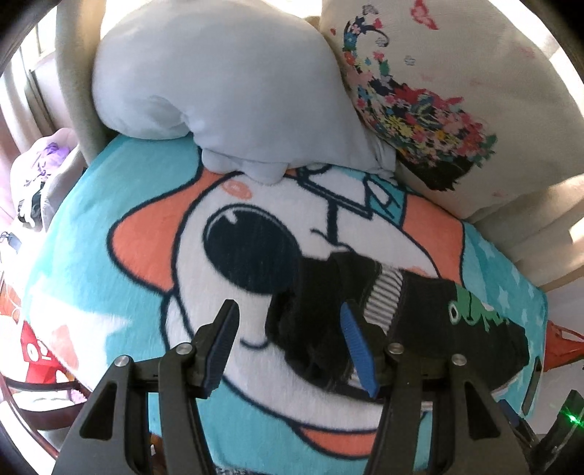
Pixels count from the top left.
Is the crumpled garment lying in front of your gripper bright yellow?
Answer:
No, the crumpled garment is black.
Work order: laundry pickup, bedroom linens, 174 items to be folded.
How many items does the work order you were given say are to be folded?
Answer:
The work order says 174 items are to be folded.
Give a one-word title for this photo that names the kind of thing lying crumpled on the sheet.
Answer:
Clothing
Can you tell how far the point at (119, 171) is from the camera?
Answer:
218 millimeters
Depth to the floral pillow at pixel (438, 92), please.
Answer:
128 millimeters
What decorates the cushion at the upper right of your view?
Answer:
It has a printed or embroidered design of pink and red flowers with dark areas.
